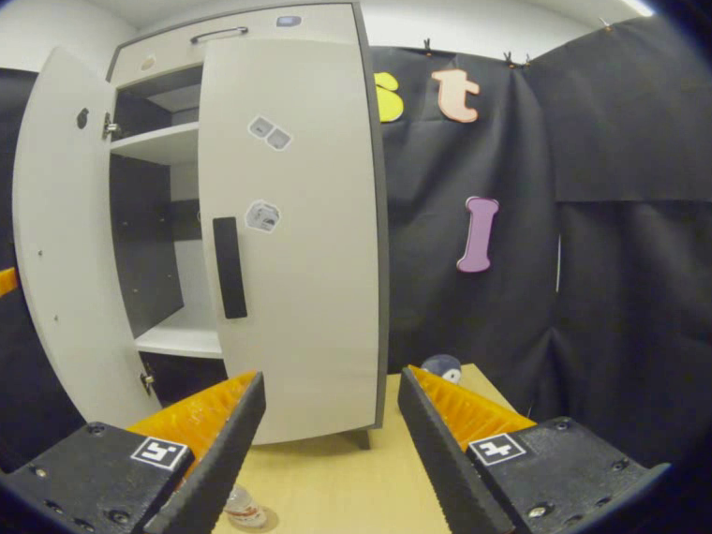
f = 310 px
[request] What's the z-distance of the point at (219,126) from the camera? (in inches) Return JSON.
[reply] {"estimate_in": 14.0}
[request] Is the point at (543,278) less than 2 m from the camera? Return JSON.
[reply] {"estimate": true}
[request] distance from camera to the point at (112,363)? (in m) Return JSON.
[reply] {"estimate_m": 0.392}
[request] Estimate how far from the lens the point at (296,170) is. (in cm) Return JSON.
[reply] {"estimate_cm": 40.9}
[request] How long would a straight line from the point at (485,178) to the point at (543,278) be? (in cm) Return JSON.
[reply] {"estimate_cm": 52.9}
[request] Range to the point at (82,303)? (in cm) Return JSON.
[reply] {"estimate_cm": 33.0}
